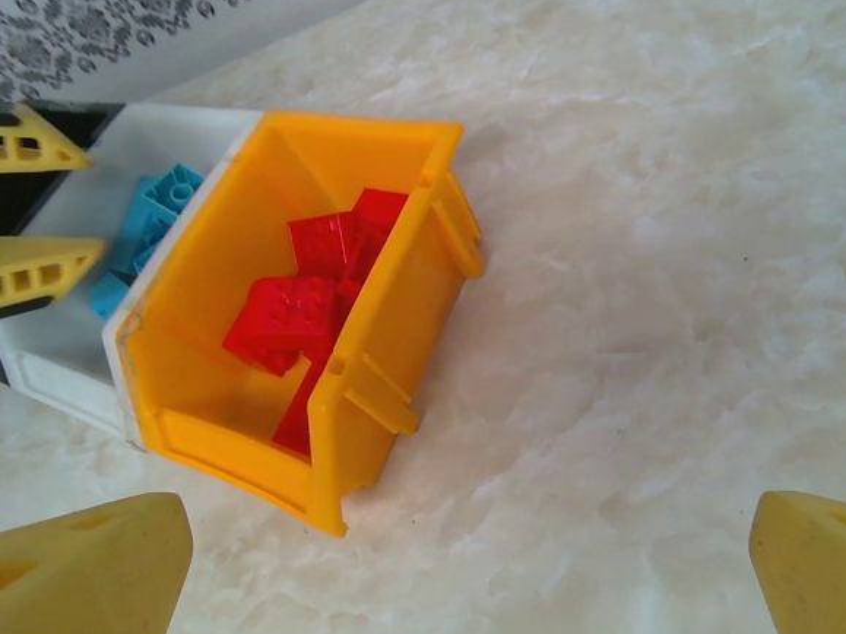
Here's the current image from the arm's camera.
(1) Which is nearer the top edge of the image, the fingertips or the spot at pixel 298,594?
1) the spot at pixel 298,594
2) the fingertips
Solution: 2
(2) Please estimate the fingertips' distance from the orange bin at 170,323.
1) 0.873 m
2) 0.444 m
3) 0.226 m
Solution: 3
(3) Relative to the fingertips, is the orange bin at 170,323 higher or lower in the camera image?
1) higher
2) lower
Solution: 1
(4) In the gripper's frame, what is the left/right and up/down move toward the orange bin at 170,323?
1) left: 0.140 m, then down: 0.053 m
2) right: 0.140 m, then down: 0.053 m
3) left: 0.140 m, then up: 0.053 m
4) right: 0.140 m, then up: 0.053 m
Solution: 1
